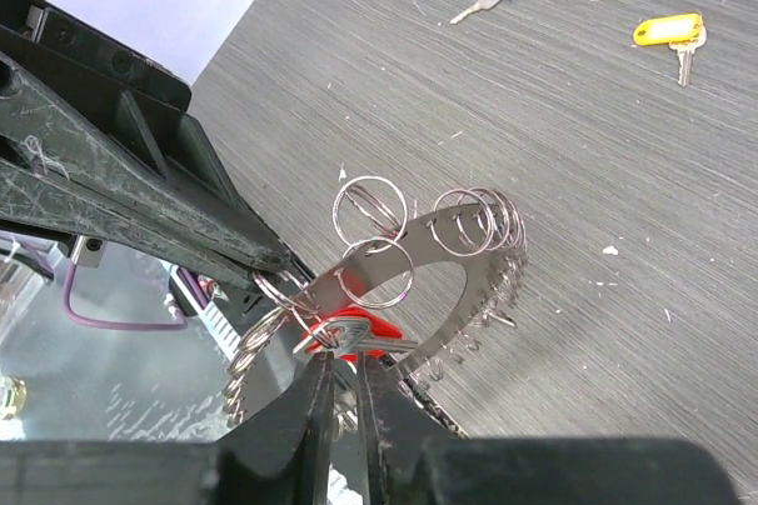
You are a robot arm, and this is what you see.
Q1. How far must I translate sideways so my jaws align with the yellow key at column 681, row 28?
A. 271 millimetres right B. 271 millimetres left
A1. A. 271 millimetres right

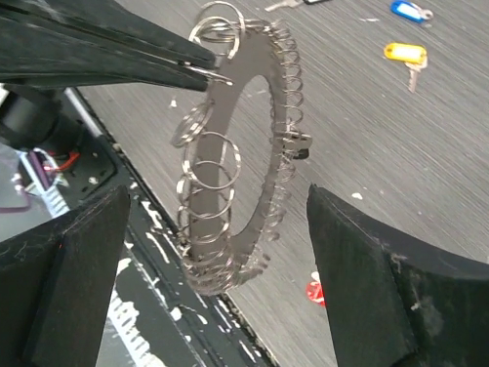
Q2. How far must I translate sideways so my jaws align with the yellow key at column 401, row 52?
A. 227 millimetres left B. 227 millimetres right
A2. B. 227 millimetres right

